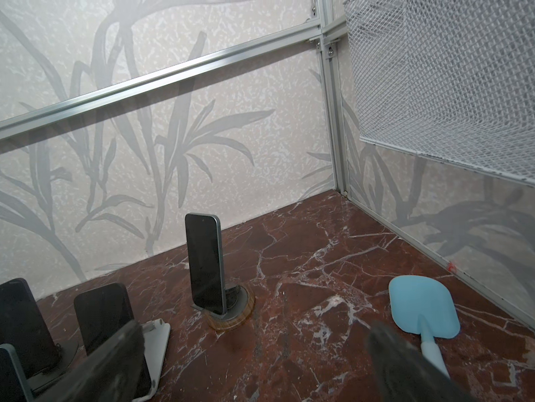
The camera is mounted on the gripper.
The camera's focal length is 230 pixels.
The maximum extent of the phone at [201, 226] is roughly 15 cm.
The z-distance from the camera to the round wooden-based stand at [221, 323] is 38 cm.
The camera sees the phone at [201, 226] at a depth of 34 cm.
